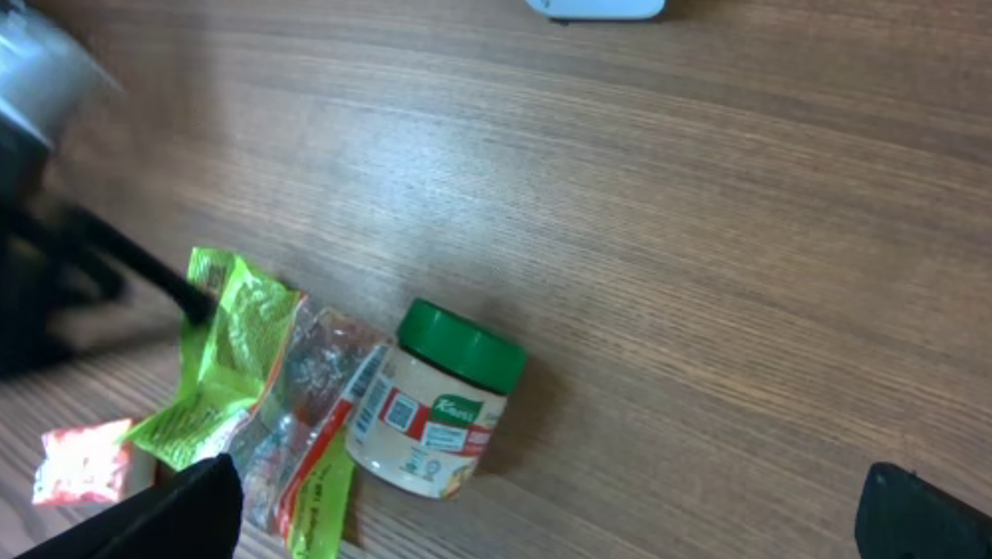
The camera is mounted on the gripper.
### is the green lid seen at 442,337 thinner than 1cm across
No.

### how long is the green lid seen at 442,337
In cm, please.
6.2cm.

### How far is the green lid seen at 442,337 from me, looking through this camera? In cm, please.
30.3cm.

